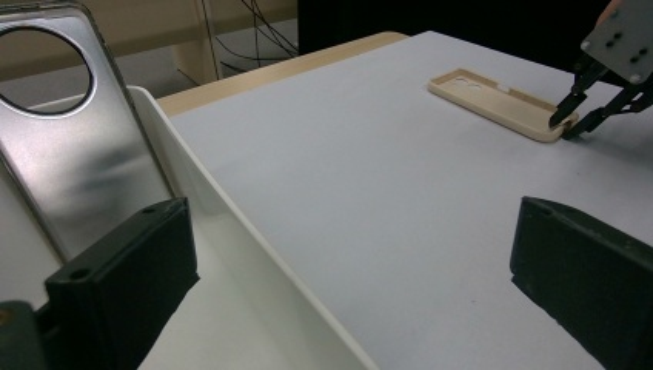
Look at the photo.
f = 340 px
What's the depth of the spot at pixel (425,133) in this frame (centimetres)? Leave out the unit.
37.6
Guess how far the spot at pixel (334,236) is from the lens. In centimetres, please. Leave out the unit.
26.2
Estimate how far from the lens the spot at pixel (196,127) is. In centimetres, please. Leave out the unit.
37.6
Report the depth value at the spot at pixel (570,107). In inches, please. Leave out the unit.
13.7
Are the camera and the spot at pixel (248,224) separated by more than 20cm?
nope
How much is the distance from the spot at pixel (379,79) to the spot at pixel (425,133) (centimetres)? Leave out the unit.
13.7
